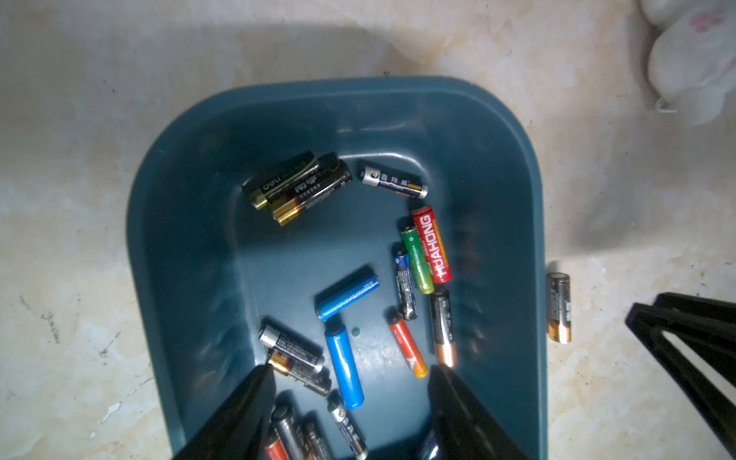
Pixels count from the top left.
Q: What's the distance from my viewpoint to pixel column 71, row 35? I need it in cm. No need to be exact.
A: 13 cm
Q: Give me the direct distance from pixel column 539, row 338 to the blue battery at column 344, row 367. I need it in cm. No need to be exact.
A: 11 cm
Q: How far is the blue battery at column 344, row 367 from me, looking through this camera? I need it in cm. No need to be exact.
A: 16 cm
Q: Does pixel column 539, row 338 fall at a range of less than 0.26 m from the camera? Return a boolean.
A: true
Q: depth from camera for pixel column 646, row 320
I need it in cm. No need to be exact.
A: 13 cm
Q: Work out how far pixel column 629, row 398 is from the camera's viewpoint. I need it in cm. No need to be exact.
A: 23 cm
